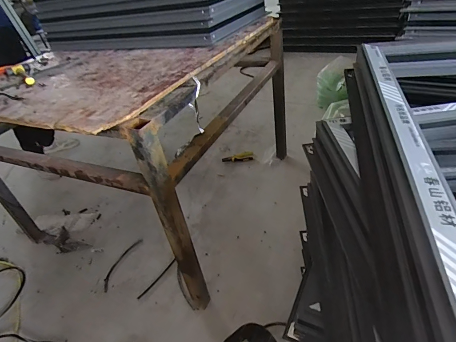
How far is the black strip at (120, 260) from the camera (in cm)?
130.2
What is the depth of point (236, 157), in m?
1.790
